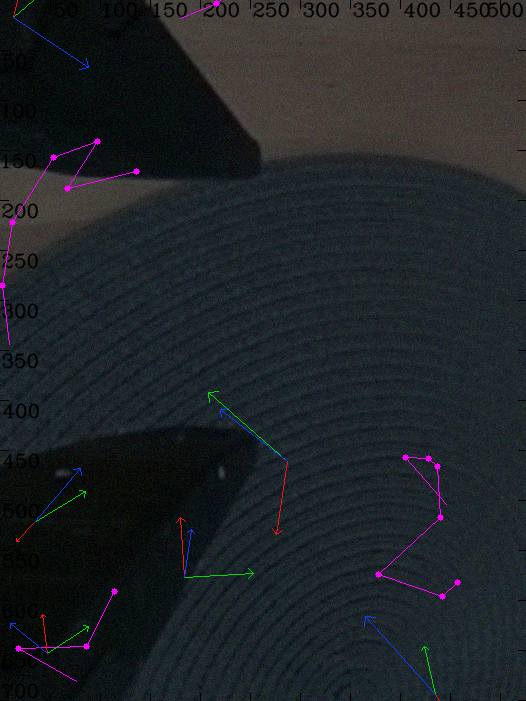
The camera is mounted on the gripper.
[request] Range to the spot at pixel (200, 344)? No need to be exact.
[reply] 265 mm
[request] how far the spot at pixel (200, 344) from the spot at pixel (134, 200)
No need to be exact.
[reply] 46 mm
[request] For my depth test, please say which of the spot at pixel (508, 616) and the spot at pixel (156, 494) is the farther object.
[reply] the spot at pixel (508, 616)
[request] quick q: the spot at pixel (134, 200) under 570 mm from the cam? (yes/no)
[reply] yes
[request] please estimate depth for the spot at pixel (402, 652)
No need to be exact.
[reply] 329 mm
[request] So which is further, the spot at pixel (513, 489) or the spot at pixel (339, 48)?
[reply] the spot at pixel (513, 489)
